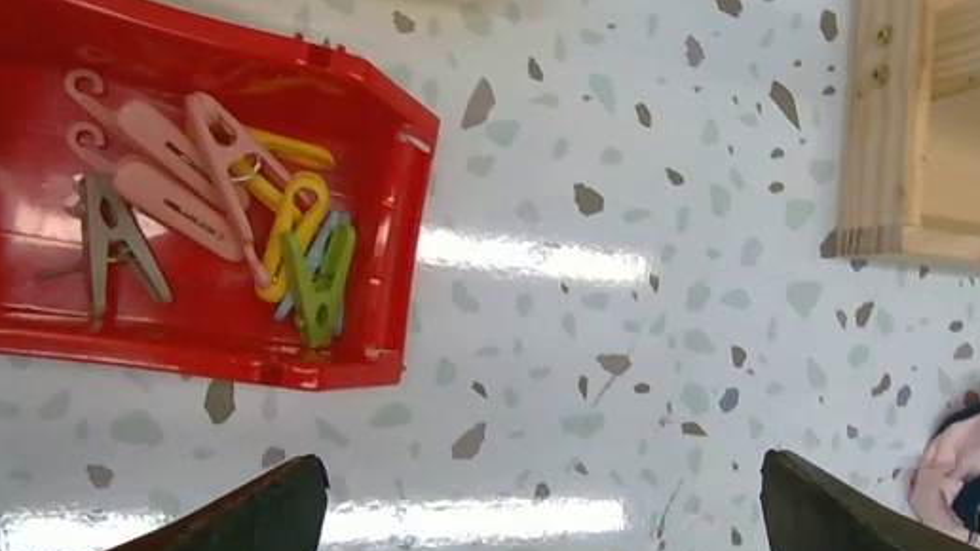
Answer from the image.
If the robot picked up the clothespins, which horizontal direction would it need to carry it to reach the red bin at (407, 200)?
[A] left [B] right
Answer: B
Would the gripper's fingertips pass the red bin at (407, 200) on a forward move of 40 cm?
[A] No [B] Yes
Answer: B
